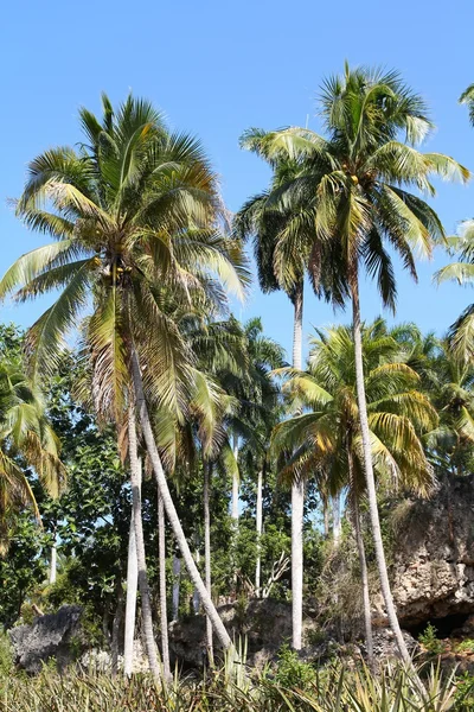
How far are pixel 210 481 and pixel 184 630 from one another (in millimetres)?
5583

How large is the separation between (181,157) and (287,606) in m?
17.9

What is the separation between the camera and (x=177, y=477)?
29.1m

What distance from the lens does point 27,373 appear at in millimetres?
15617

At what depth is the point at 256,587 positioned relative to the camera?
37.7m

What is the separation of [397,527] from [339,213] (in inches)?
482

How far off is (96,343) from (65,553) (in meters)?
16.9

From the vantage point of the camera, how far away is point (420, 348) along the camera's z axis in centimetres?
3541

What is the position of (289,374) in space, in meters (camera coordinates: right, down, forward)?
(1.32, 0.46, 22.81)

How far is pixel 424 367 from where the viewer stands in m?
33.4

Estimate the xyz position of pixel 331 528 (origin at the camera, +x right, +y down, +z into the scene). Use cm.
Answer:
(484, 885, 4666)

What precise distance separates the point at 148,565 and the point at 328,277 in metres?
17.4

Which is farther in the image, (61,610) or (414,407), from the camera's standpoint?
(61,610)

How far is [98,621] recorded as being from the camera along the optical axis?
3219cm

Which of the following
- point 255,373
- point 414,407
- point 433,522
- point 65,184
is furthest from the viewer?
point 255,373

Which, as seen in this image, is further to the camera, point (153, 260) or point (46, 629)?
point (46, 629)

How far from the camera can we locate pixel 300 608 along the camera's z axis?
25328 millimetres

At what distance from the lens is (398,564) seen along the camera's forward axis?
27.1m

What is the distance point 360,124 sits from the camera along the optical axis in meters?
18.2

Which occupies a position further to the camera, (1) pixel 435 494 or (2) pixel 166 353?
(1) pixel 435 494

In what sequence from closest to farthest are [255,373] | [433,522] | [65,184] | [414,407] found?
[65,184] → [414,407] → [433,522] → [255,373]

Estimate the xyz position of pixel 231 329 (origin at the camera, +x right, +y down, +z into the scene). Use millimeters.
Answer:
(-178, -889, 30297)

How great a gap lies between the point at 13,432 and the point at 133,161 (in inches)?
342
